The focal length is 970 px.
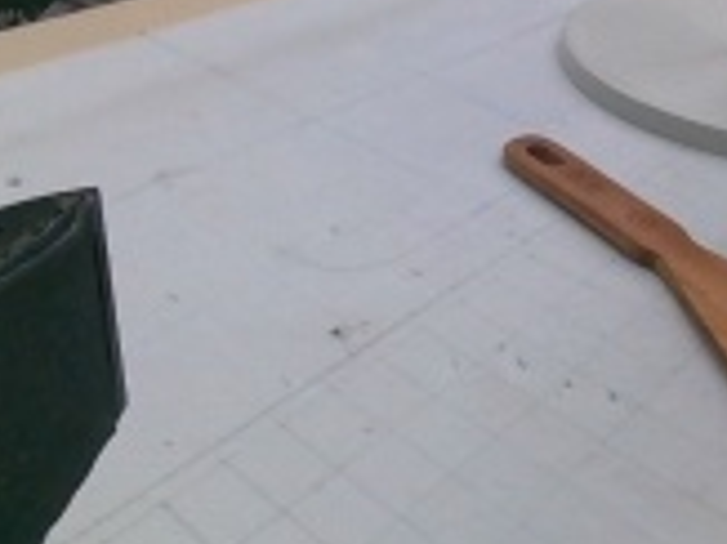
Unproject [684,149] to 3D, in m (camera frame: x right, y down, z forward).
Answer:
(0.146, -0.056, 0.424)

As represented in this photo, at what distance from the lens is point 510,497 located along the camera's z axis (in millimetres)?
263

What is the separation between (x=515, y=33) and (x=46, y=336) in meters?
0.487

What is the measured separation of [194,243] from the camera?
0.357 metres

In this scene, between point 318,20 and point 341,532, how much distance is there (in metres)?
0.352

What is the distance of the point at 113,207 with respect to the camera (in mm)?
377

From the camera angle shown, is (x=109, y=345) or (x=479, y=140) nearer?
(x=109, y=345)

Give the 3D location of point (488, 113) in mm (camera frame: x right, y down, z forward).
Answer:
(60, -75, 450)

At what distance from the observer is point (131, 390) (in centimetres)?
29.7

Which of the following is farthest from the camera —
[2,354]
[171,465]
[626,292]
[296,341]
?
[626,292]

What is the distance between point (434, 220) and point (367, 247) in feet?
0.104

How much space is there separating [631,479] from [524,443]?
0.031 meters

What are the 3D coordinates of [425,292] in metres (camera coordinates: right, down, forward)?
(0.022, 0.006, 0.336)

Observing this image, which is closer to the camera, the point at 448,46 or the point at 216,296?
the point at 216,296

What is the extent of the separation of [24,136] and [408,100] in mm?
168

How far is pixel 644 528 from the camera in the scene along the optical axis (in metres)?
0.254

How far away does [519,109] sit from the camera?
1.488 feet

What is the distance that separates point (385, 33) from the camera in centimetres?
52.5

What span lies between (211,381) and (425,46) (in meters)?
0.272

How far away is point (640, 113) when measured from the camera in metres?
0.437

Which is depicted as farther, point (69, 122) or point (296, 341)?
point (69, 122)

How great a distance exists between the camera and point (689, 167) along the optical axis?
411mm

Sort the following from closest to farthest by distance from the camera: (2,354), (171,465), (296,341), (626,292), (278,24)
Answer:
(2,354)
(171,465)
(296,341)
(626,292)
(278,24)
